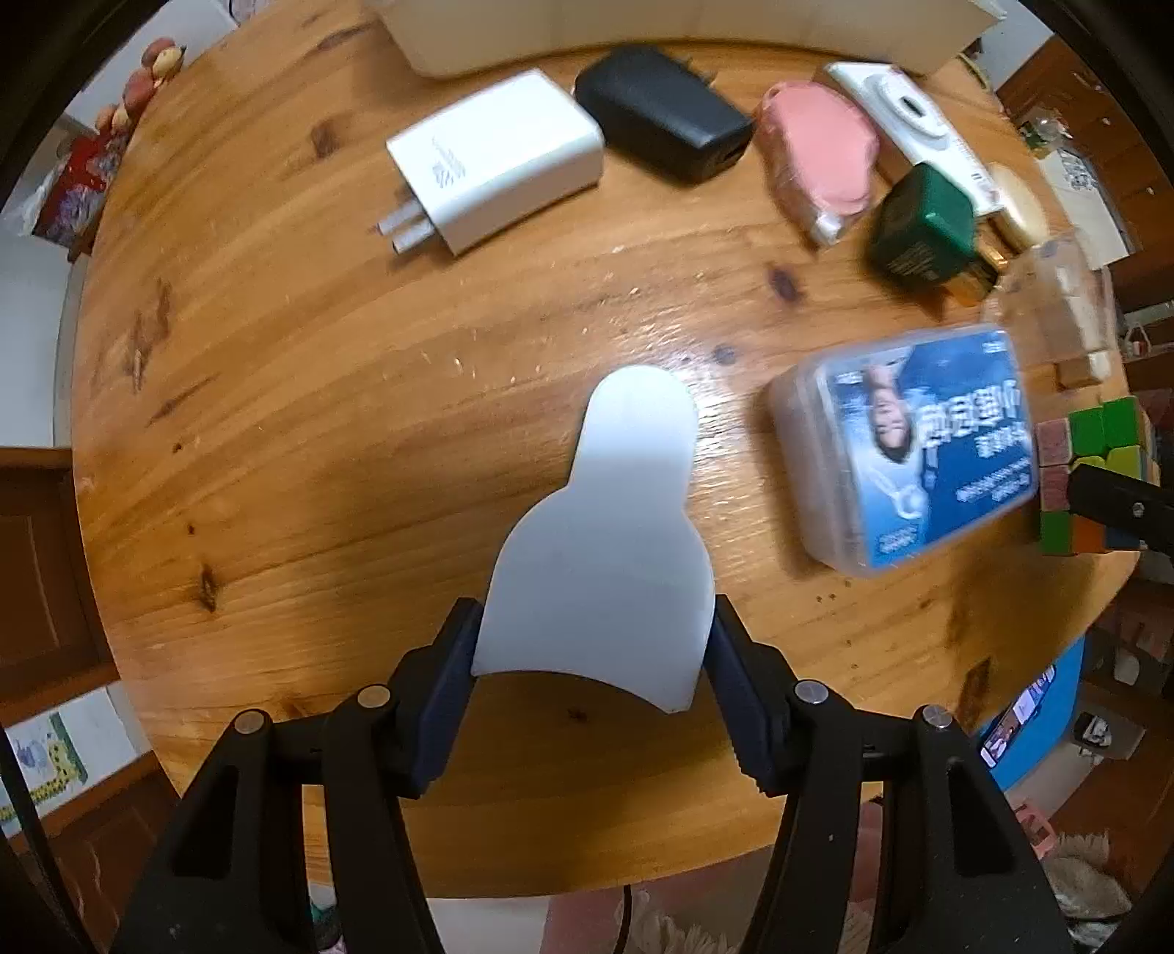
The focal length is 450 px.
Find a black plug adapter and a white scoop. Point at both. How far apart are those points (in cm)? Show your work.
Black plug adapter: at (658, 111), depth ~ 10.1 cm
White scoop: at (601, 588), depth ~ 10.2 cm
Gap across the image ~ 14.1 cm
Depth gap = 10.2 - 10.1 = 0.1 cm
Distance = sqrt(gap across the image**2 + depth gap**2) = sqrt(14.1**2 + 0.1**2) = 14.1 cm
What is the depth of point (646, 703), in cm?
13.0
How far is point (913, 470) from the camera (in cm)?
9.4
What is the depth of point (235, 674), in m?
0.132
